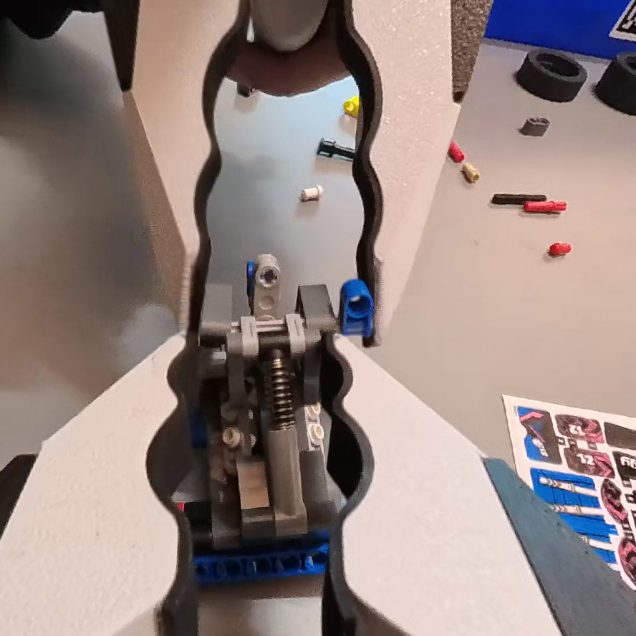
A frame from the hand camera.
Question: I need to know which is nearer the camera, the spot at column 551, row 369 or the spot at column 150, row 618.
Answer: spot at column 150, row 618

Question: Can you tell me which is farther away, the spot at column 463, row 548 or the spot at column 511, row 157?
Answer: spot at column 511, row 157

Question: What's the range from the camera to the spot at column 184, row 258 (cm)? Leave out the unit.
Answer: 15.1

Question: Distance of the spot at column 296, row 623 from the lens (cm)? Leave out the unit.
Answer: 15.6

